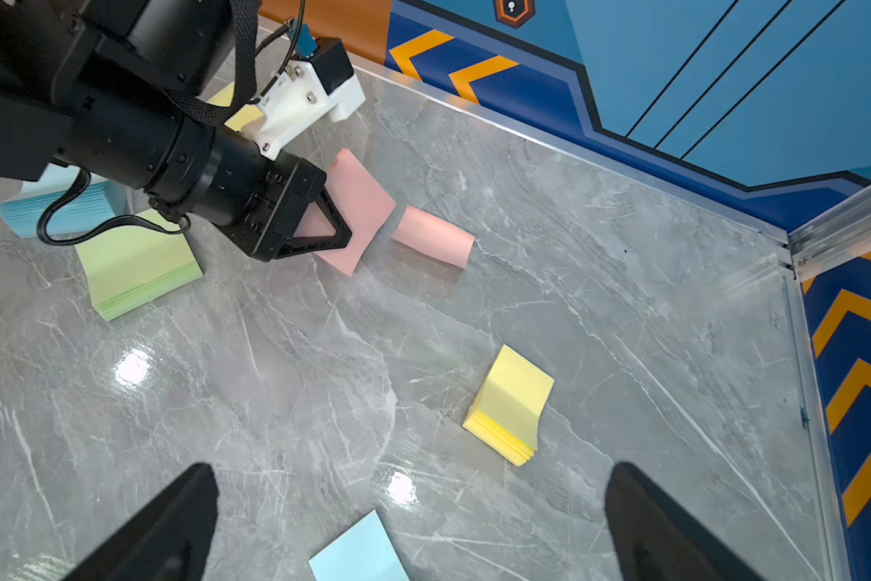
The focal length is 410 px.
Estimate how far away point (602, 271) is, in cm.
43.8
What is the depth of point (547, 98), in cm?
51.7
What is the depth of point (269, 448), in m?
0.311
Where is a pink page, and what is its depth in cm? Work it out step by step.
Position in the image: (431, 237)
Endpoints: (400, 221), (469, 254)
Size in pixels = sqrt((469 - 400)^2 + (254 - 221)^2) = 76 px
Actual size ≈ 7.6 cm
Distance = focal length * actual size / size in pixels = 410 * 7.6 / 76 = 41.0 cm
